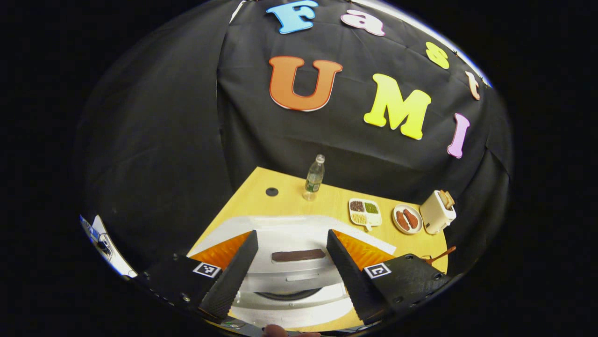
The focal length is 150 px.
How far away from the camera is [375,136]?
0.593 m

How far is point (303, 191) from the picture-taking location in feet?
1.879

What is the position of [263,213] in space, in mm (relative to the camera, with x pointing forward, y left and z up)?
(485, 121, -169)

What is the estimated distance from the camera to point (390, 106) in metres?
0.498

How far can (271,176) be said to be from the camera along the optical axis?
2.151 ft

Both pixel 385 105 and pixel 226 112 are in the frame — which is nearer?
pixel 385 105

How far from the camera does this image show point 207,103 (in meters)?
0.515

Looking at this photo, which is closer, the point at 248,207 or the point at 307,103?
the point at 248,207

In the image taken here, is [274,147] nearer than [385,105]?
No

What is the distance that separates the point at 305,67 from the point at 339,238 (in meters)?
0.675

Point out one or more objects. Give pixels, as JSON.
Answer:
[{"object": "lid", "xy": [299, 234]}]

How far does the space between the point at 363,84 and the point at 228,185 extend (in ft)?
3.049

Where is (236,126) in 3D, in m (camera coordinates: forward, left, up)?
(0.689, 0.320, 0.253)

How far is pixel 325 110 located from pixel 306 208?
1.523 ft

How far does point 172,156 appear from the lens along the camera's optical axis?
0.453 metres

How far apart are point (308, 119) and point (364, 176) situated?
0.426m

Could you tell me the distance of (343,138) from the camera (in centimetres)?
63.5

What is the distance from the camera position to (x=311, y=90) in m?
0.549
